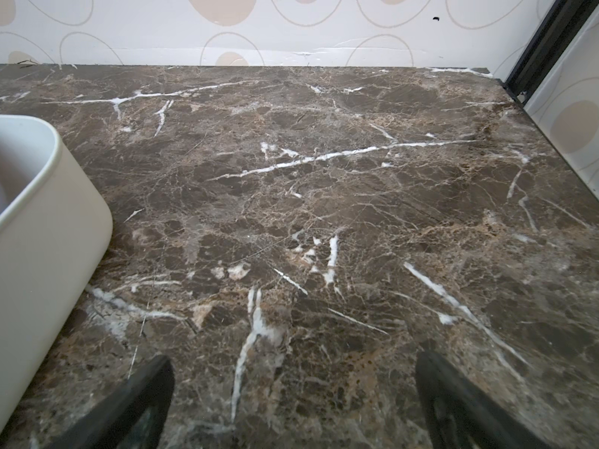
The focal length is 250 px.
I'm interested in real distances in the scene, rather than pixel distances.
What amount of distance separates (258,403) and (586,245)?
0.263m

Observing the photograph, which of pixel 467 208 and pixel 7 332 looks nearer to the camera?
pixel 7 332

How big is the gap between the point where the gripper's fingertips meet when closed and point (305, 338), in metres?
0.067

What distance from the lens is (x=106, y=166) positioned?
0.813 feet

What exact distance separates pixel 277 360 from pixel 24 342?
13.8 centimetres

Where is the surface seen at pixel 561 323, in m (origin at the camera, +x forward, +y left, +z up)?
(0.165, -0.168, -0.059)

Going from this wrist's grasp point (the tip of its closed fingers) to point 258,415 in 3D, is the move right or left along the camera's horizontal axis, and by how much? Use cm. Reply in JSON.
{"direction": "left", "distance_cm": 2.0}

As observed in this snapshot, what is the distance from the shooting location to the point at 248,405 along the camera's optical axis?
0.460ft

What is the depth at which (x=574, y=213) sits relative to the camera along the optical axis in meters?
0.214

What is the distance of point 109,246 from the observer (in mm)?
197

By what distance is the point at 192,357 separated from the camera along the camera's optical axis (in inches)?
6.04

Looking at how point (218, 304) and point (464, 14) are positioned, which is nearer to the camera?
point (218, 304)

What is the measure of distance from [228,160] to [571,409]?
29.1 cm

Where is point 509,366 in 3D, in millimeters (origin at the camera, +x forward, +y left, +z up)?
(151, -124, -78)

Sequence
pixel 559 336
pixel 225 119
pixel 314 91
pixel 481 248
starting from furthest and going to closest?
pixel 314 91, pixel 225 119, pixel 481 248, pixel 559 336

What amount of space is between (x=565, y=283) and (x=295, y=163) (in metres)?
0.225

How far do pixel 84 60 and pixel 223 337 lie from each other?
474 mm

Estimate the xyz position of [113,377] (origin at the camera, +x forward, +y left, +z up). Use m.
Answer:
(0.148, 0.110, -0.085)

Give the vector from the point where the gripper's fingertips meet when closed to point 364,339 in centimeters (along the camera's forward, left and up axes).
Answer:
(6.5, -4.3, -1.8)

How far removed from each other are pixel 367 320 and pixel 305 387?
5.4cm

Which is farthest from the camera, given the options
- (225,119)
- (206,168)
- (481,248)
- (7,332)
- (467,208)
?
(225,119)

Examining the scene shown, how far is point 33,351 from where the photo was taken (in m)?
0.139

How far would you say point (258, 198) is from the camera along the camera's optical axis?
0.225 m

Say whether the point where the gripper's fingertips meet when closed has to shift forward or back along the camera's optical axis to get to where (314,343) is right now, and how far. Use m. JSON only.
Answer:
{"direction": "forward", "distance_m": 0.063}

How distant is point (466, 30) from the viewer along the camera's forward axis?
34.1 centimetres

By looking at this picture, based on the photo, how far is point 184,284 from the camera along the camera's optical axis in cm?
17.9

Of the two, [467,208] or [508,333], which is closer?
[508,333]
